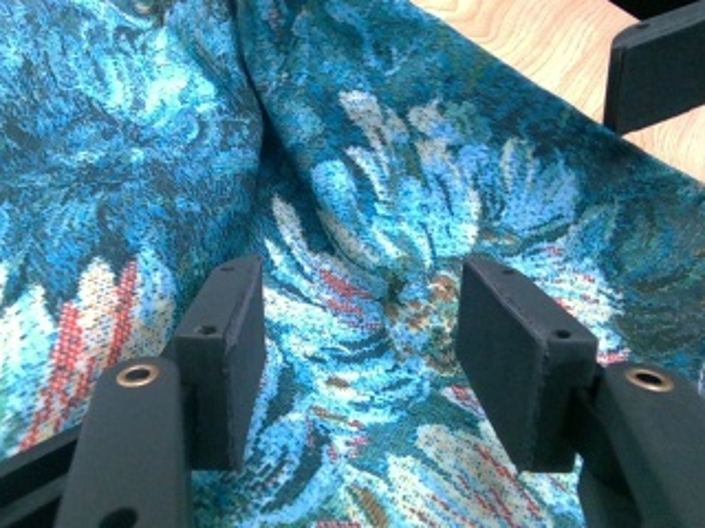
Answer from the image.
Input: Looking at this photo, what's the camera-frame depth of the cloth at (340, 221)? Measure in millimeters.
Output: 138mm
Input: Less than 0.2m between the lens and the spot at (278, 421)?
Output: Yep
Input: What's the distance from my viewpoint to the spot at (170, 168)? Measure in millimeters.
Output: 107mm
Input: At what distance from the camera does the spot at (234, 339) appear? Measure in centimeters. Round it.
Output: 7cm
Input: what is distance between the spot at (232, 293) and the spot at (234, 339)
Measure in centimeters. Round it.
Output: 1cm
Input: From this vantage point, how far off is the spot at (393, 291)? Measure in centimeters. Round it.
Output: 13cm
